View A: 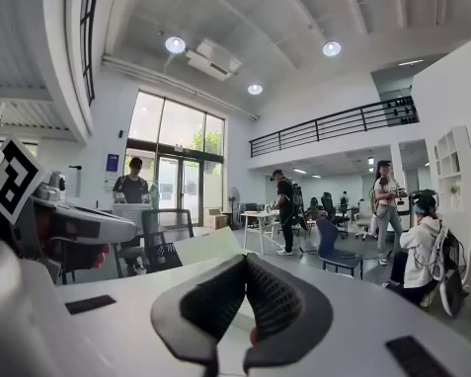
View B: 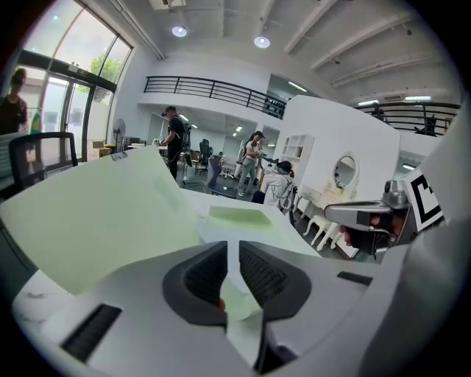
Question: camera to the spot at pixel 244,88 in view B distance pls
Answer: About 4.41 meters.

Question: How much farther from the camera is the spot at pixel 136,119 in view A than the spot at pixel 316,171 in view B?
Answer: 2.02 meters.

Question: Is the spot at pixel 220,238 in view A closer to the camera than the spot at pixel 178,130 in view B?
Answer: Yes.

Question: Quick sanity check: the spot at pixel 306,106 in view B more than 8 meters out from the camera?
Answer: No.

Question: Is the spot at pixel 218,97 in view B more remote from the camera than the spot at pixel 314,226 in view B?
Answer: Yes.

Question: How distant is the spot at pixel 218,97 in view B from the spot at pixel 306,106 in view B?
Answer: About 3.88 meters.

